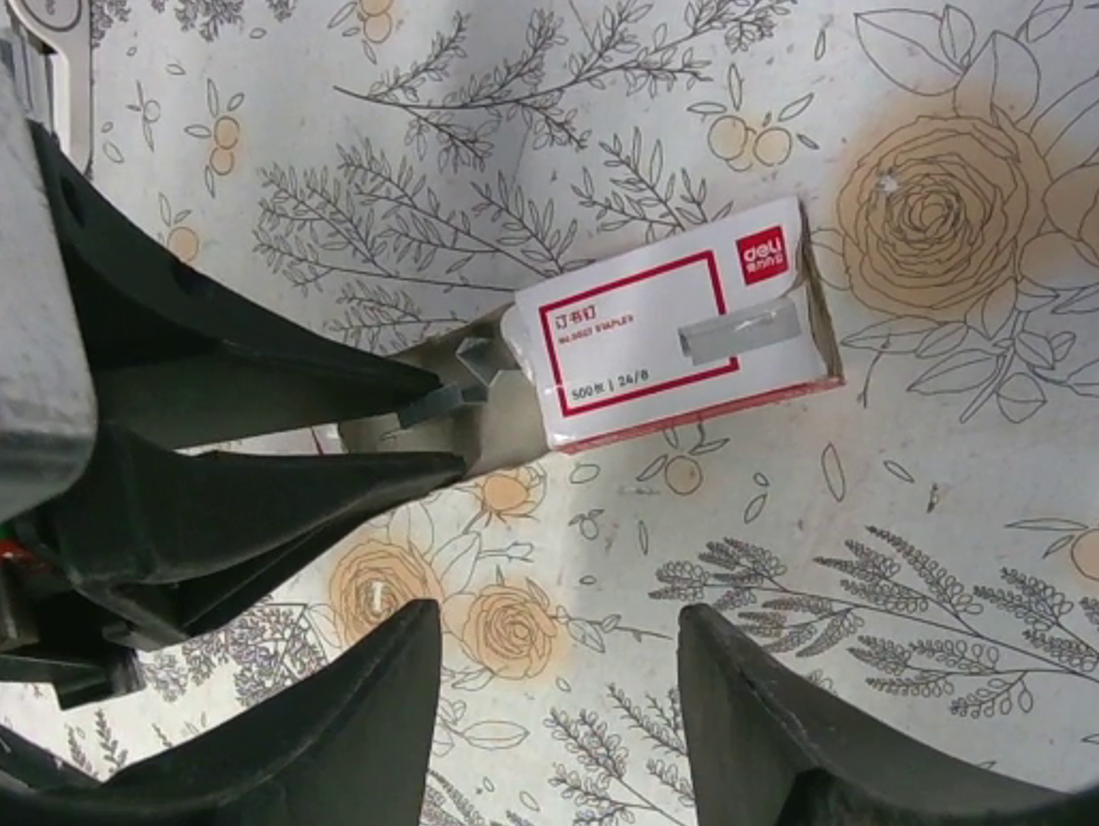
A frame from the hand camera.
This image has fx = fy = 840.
How wide do my fingers need to spread to hold the box?
A) 0.039 metres
B) 0.147 metres
C) 0.095 metres
D) 0.061 metres

A

Guess how far the box is from the lens.
A) 0.089 metres
B) 0.375 metres
C) 0.771 metres
D) 0.182 metres

D

Guess the length of the box.
A) 0.150 metres
B) 0.324 metres
C) 0.070 metres

C

